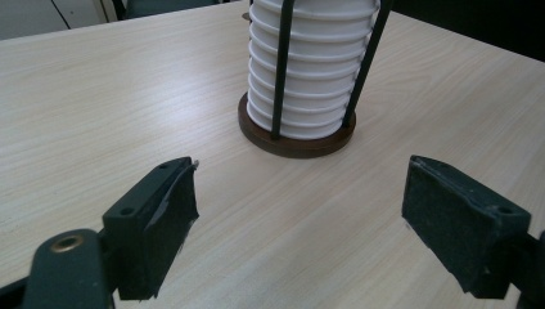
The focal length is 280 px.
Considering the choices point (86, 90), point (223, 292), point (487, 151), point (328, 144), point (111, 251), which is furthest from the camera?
point (86, 90)

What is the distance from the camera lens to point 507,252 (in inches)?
2.47

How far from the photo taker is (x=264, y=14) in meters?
0.171

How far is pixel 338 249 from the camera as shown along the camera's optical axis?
17.1 cm

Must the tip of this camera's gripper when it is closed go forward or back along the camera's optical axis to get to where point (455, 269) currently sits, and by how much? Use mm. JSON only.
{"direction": "back", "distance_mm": 40}

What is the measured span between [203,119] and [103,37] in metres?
0.227

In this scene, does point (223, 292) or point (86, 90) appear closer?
point (223, 292)

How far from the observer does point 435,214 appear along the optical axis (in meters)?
0.080

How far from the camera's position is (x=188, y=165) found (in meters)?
0.096

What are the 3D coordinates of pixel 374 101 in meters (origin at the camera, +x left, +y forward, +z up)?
(-0.107, 0.293, 0.056)

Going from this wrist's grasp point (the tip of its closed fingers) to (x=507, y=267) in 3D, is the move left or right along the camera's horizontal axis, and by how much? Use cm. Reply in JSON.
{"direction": "right", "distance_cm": 4.5}

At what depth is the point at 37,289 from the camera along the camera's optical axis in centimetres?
5.0

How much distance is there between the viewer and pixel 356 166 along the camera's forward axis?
22.3 centimetres

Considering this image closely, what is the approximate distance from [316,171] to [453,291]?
0.111 metres

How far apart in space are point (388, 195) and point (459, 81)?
0.229m

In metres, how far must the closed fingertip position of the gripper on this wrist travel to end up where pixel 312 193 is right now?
0.092

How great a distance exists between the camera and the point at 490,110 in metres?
0.297

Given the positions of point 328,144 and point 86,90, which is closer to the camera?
point 328,144

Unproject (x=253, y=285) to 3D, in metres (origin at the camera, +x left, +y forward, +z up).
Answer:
(0.010, 0.153, -0.072)

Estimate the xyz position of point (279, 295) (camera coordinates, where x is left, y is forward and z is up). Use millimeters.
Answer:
(-4, 150, -76)

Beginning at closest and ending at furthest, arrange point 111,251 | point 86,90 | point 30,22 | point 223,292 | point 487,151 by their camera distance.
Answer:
point 111,251
point 223,292
point 487,151
point 86,90
point 30,22

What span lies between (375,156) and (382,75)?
0.149 meters

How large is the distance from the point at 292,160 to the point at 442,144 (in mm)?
140

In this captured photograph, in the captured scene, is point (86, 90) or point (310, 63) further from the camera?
point (86, 90)

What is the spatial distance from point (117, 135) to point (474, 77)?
40.8 cm

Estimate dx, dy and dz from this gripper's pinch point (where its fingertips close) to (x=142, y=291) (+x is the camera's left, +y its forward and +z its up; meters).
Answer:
(0.042, -0.045, -0.027)

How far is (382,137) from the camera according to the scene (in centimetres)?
25.2
